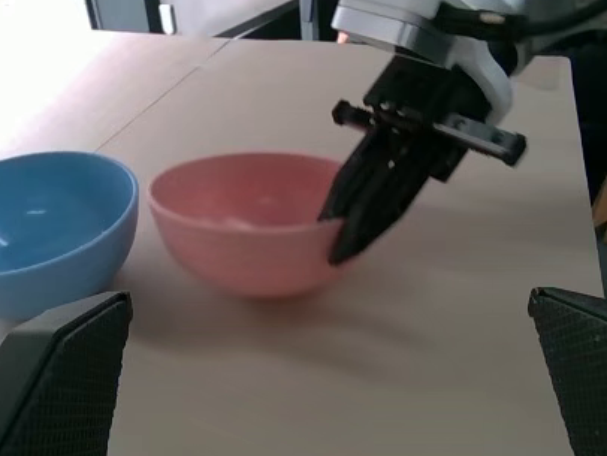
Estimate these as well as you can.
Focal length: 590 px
What's the depth to point (446, 78)? Reply in plain English.
I'd say 0.282 m.

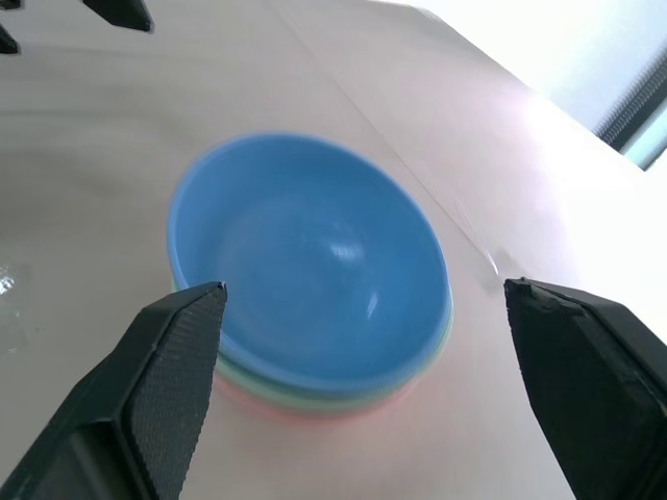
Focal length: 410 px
What's the depth to point (323, 58)? Reply in plain English.
I'd say 0.519 m.

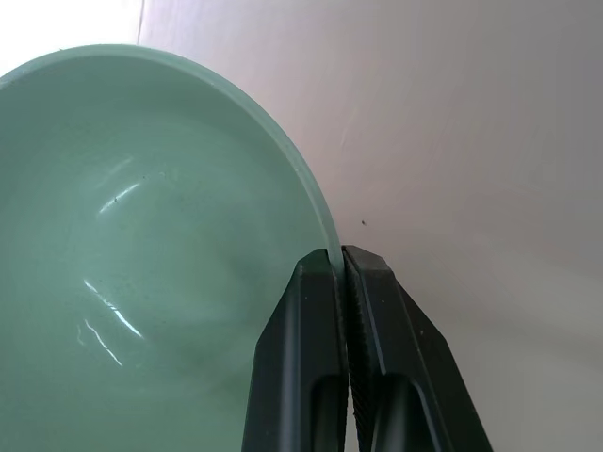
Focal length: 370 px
What's the depth to point (244, 255)? Reply in plain English.
I'd say 0.123 m.

